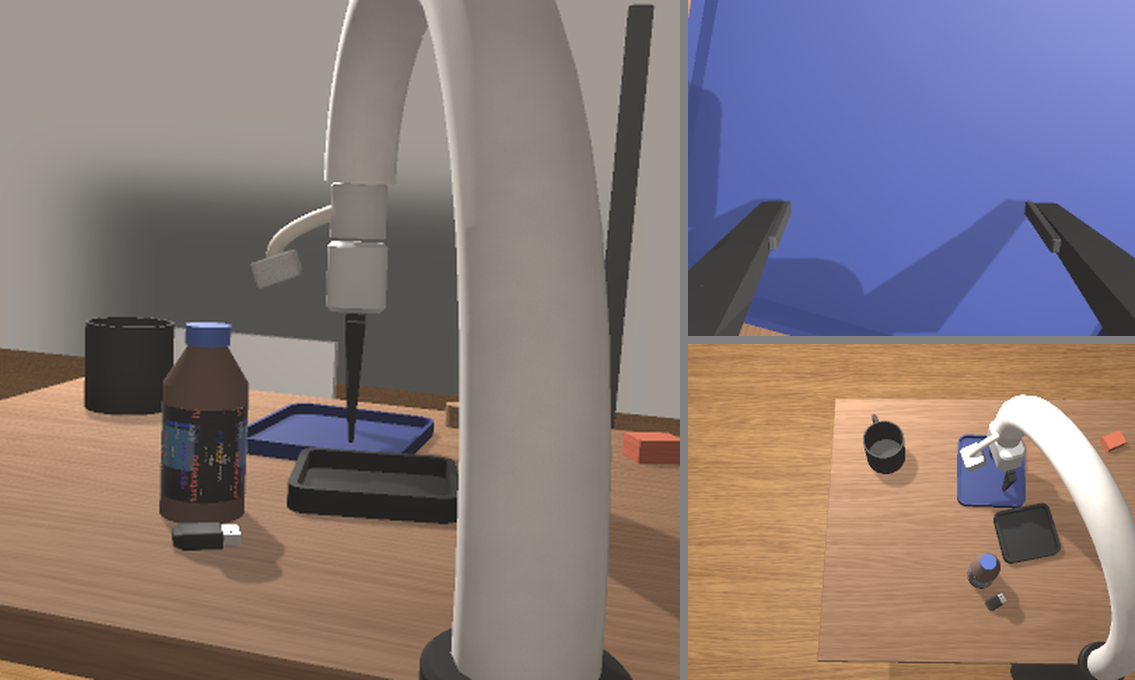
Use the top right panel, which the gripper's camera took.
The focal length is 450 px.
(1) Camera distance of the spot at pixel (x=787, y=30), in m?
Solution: About 0.132 m from the camera.
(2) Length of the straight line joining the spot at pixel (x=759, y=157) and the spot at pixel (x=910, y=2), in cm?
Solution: roughly 6.9 cm
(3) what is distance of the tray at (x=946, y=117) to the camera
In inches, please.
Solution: Around 5.7 in.
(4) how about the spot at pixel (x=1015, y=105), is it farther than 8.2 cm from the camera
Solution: yes
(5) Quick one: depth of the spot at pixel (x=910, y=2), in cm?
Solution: That's 13.2 cm.
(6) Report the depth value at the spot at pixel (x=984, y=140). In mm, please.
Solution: Roughly 150 mm from the viewpoint.
